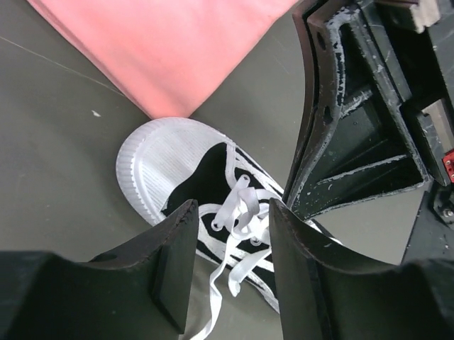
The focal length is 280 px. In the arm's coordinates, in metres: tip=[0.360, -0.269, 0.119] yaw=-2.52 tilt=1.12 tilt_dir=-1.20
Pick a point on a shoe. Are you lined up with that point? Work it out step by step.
Shoe: at (174, 161)
Where the gripper would land, going straight down: (180, 212)
Error right in the image ≈ -0.017 m
Error up in the image ≈ 0.034 m
Image right, in the arm's axes = (cos(yaw), sin(yaw)) = (cos(-2.52), sin(-2.52)) = (-0.813, -0.582)
Image up, in the arm's axes = (-sin(yaw), cos(yaw)) = (0.582, -0.813)
Move = error right × image right + error up × image up = -0.017 × (-0.813, -0.582) + 0.034 × (0.582, -0.813) = (0.034, -0.018) m
Target = tip + move = (0.360, -0.269) + (0.034, -0.018) = (0.394, -0.287) m
Length of the move = √(0.034² + (-0.018)²) = 0.038 m
Lined up (within 0.02 m)? 0.038 ≥ 0.02, so no
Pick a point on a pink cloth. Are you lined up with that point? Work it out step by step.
Pink cloth: at (166, 52)
Where the gripper would land, going straight down: (180, 212)
Error right in the image ≈ -0.023 m
Error up in the image ≈ 0.130 m
Image right, in the arm's axes = (cos(yaw), sin(yaw)) = (cos(-2.52), sin(-2.52)) = (-0.813, -0.582)
Image up, in the arm's axes = (-sin(yaw), cos(yaw)) = (0.582, -0.813)
Move = error right × image right + error up × image up = -0.023 × (-0.813, -0.582) + 0.130 × (0.582, -0.813) = (0.094, -0.092) m
Target = tip + move = (0.360, -0.269) + (0.094, -0.092) = (0.454, -0.361) m
Length of the move = √(0.094² + (-0.092)²) = 0.132 m
Lined up (within 0.02 m)? 0.132 ≥ 0.02, so no
